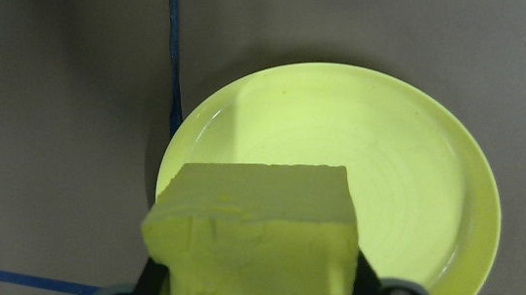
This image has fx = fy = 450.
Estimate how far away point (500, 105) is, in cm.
24.1
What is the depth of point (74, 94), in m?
0.289
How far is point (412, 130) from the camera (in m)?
0.250
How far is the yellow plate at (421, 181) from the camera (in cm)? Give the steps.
True span ≈ 17.7 cm
Opposite edges: (200, 105), (499, 225)
Span in pixels = √((499 − 200)² + (225 − 105)²) = 322 px
Depth = focal length × true span / span in pixels = 450 × 17.7 / 322 = 24.7 cm
